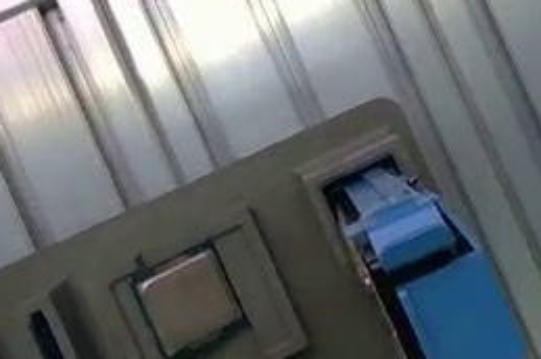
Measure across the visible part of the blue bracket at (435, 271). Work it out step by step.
Real size ≈ 2.1 cm
Opposite edges: (396, 295), (480, 245)
Apparent size = √((480 - 396)² + (295 - 245)²) = 98 px
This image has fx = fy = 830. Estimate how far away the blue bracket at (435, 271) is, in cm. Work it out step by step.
Depth = focal length × real size / apparent size = 830 × 2.1 / 98 = 17.8 cm
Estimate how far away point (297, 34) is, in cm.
33.9
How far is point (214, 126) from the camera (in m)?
0.34
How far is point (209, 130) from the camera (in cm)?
34.0
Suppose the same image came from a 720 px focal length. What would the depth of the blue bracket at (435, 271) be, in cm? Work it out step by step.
Depth = focal length × real size / apparent size = 720 × 2.1 / 98 = 15.4 cm
